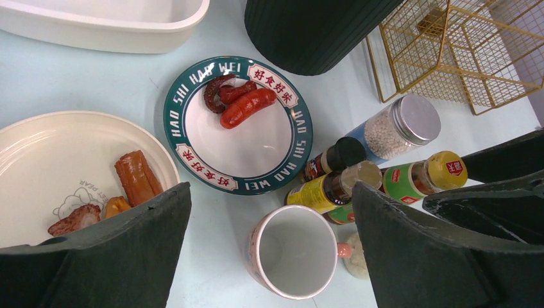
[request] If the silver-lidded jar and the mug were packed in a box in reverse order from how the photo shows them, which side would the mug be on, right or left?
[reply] right
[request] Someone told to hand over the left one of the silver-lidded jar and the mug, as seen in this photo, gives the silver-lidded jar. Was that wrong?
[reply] yes
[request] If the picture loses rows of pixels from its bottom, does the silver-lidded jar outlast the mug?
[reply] yes
